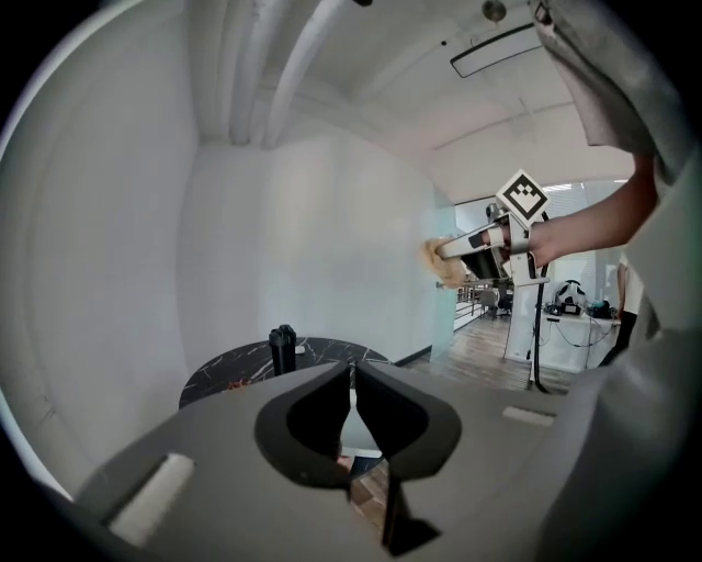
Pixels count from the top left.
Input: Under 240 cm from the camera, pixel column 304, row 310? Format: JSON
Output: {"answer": true}
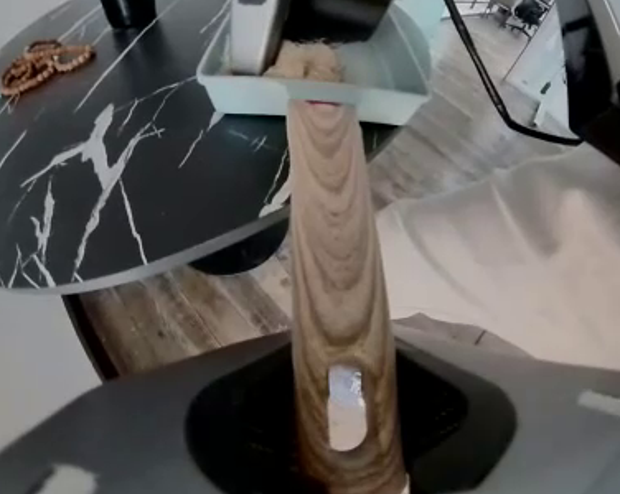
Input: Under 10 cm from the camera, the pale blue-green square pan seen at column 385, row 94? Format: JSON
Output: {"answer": false}
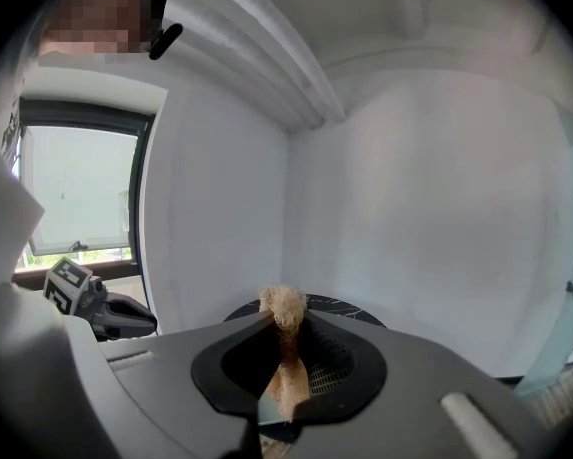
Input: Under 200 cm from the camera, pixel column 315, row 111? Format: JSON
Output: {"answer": true}
